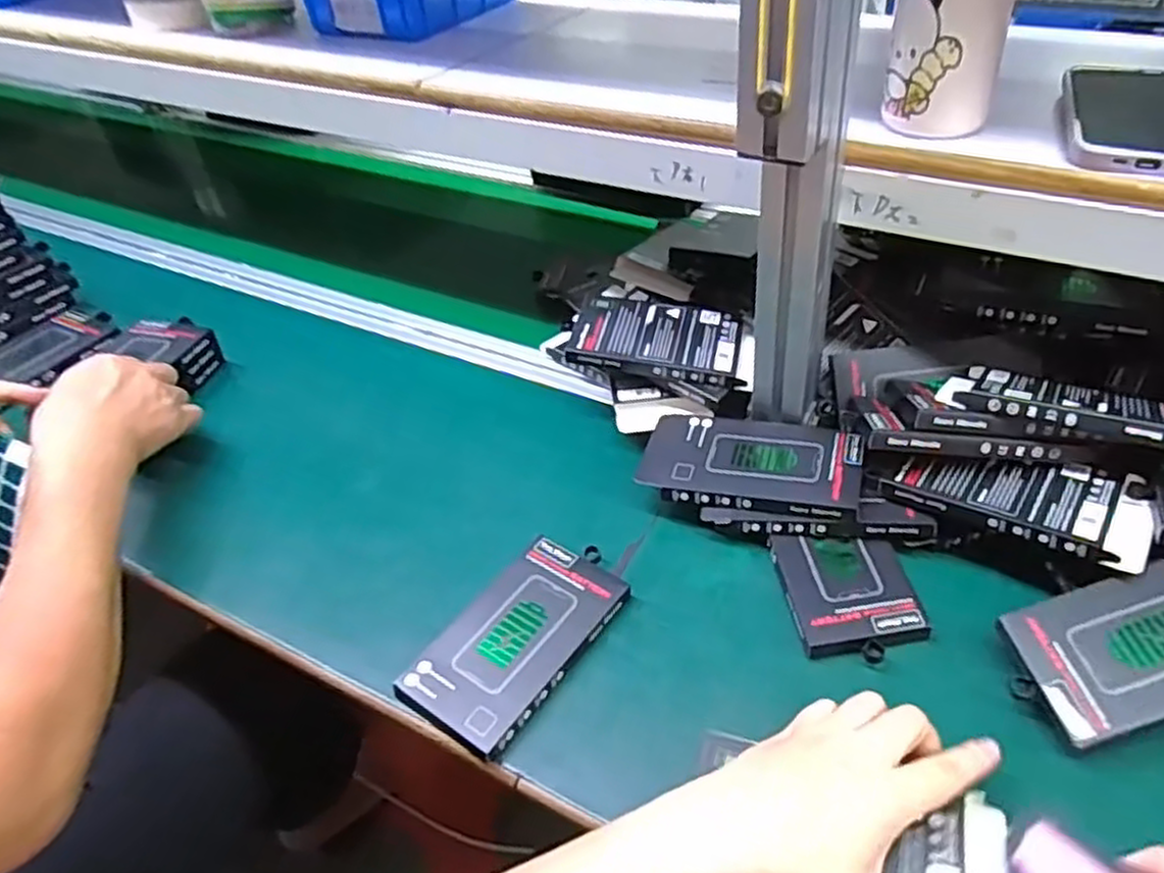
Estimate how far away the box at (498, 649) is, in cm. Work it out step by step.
Edge pixels: (594, 547), (443, 731)
Real span ≈ 14.9 cm
Span in the image = √((594 − 443)² + (731 − 547)²) = 238 px
Focal length ≈ 770 px
Depth = focal length × real span / span in the image = 770 × 14.9 / 238 = 48.2 cm
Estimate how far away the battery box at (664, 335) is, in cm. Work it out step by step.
Edge pixels: (572, 324), (741, 350)
Real span ≈ 13.7 cm
Span in the image = √((741 − 572)² + (350 − 324)²) = 171 px
Depth = focal length × real span / span in the image = 770 × 13.7 / 171 = 61.7 cm
